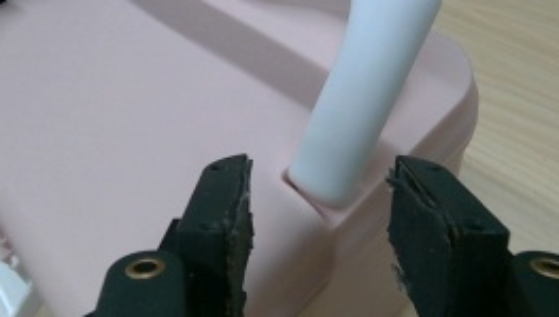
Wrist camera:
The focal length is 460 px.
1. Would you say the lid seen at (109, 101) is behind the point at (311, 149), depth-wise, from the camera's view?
yes
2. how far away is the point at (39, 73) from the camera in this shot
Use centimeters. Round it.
19 cm
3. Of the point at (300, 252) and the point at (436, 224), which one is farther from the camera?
the point at (300, 252)
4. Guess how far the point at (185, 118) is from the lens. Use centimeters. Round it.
16 cm
